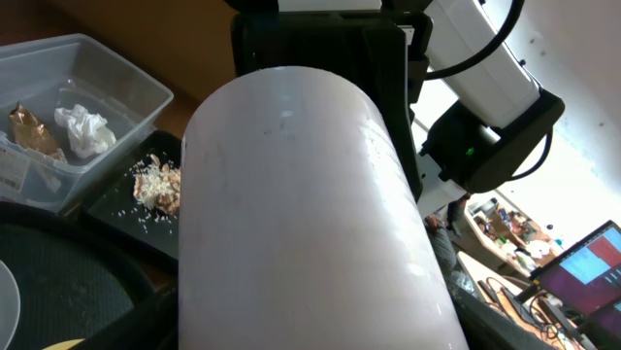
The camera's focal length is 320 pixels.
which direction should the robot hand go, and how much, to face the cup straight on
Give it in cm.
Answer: Right: 0.1 centimeters and up: 3.6 centimeters.
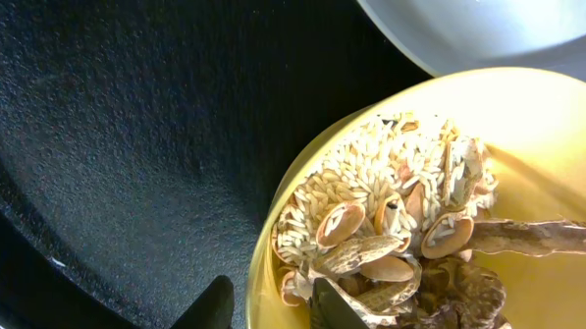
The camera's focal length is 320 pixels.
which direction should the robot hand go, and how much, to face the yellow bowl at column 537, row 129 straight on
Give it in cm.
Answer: Right: 8.0 centimeters and up: 4.5 centimeters.
